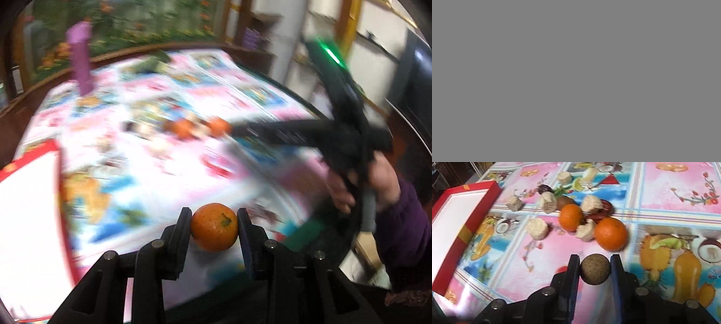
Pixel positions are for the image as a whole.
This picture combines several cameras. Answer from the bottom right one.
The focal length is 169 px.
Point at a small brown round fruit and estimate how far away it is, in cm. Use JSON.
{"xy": [595, 269], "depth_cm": 11.1}
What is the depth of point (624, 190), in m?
0.231
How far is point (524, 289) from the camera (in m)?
0.163
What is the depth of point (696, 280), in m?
0.127
